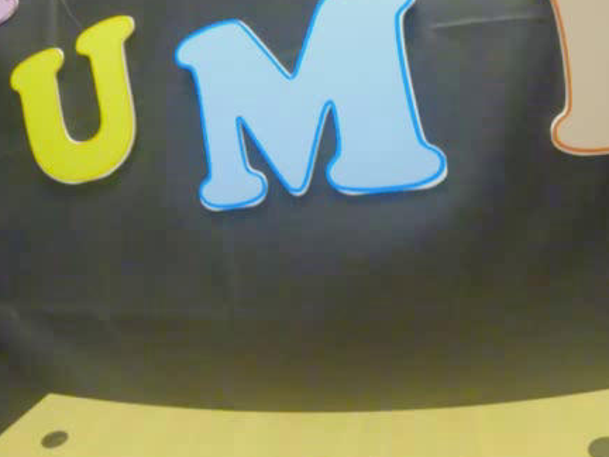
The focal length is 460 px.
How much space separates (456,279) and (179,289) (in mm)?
414

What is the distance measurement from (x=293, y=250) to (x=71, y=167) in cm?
41.6

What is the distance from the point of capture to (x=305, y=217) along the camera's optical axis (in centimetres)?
59.6

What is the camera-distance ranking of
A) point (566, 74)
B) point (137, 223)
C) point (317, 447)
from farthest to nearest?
point (137, 223), point (317, 447), point (566, 74)

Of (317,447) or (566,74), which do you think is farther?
(317,447)

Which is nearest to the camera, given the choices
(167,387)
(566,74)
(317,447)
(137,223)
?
(566,74)

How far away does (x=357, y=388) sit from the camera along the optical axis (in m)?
0.655

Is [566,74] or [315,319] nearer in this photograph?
[566,74]

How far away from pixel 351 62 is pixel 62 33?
510mm

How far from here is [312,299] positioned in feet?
2.061

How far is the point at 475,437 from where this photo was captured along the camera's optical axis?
529 mm

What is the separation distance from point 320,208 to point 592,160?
1.178ft

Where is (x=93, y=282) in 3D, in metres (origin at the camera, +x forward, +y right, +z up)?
(0.727, -0.370, -0.098)

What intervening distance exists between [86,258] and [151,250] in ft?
0.471

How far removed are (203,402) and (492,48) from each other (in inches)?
30.67

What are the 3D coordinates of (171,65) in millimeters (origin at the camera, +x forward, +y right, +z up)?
(599, -195, 269)

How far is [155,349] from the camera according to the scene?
73.7cm

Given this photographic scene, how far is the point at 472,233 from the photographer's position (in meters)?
0.543

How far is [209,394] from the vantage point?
0.739 metres

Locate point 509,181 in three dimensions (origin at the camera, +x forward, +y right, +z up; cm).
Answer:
(51.3, 24.9, 7.1)

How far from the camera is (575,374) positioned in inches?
22.04

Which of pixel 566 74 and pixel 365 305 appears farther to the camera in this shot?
pixel 365 305

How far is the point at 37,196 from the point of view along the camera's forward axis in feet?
2.328
